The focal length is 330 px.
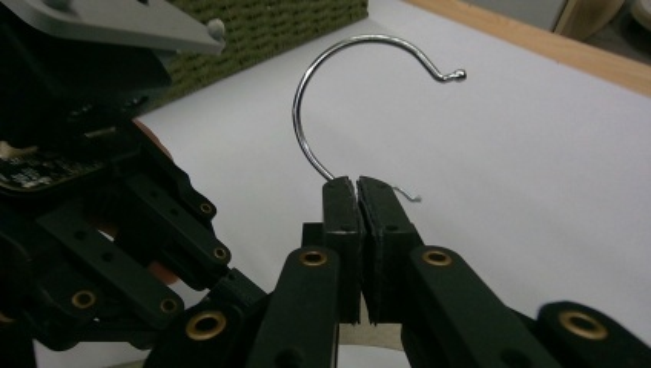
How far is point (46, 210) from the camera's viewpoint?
0.275 ft

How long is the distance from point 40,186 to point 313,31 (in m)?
0.37

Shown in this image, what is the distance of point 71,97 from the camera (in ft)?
0.26

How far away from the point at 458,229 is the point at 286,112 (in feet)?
0.62

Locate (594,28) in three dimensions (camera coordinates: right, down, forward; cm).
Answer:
(115.9, -66.8, 142.3)

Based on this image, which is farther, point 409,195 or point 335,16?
point 335,16

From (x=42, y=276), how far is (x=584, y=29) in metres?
1.83

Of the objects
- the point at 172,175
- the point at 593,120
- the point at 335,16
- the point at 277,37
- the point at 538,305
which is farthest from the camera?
the point at 335,16

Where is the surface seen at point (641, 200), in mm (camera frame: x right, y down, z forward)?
(223, 12, 234)

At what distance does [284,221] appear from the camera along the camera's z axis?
24.5cm

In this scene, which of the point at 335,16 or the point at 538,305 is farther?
the point at 335,16

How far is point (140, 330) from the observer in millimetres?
85

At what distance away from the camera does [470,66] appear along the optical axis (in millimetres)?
352

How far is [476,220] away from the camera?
0.23 metres

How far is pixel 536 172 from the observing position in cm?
25.6

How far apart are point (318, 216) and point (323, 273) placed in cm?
17.0

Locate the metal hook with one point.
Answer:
(298, 103)

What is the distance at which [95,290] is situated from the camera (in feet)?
0.26
